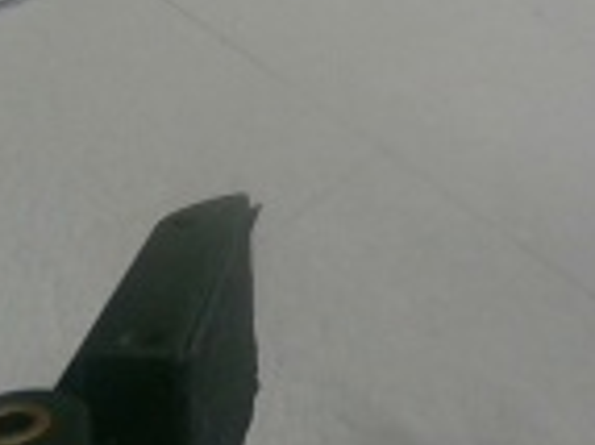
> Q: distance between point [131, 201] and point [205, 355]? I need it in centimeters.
10 cm
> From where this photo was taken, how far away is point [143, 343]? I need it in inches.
3 in
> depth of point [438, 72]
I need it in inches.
8 in
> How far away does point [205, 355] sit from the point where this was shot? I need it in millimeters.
78 mm
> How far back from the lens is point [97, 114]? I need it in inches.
7 in
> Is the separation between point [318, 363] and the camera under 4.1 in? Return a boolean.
false
